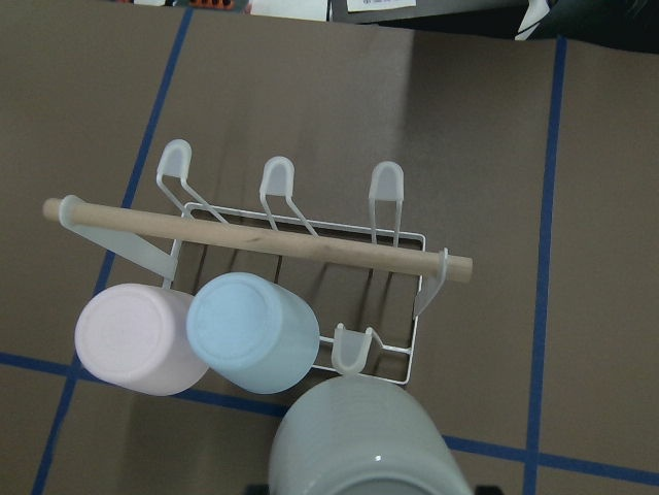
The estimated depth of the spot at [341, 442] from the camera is 143 mm.
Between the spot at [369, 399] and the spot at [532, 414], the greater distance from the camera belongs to the spot at [532, 414].
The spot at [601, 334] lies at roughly 398 mm from the camera.
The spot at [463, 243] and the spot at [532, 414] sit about 150 mm from each other.
